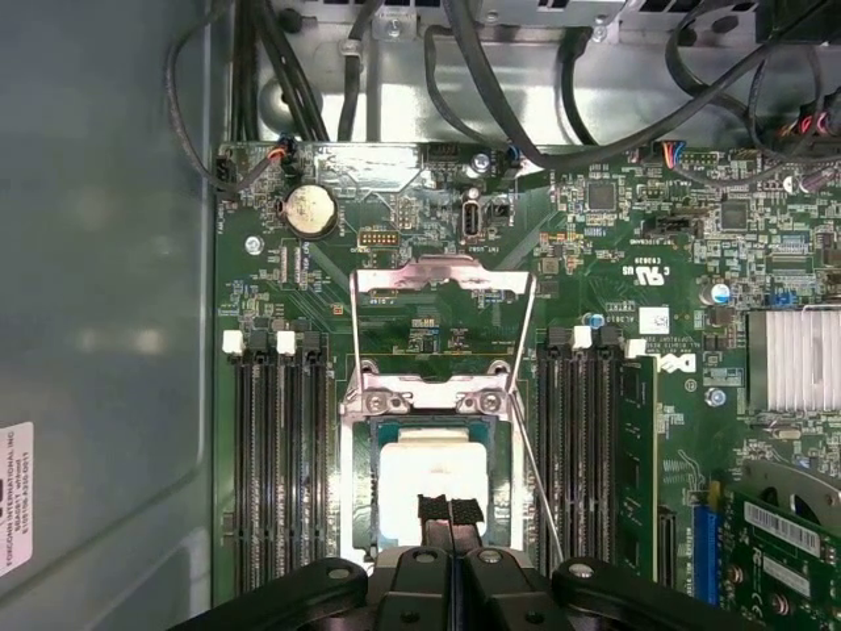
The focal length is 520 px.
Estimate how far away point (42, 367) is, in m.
0.119
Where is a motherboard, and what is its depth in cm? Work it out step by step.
Pixel: (425, 299)
Endpoints: (214, 375), (832, 391)
Apparent size = √((832 − 214)² + (391 − 375)²) = 618 px
Real size ≈ 25.7 cm
Distance from the camera = focal length × real size / apparent size = 520 × 25.7 / 618 = 21.6 cm
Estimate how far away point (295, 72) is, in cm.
22.9
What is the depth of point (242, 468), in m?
0.215
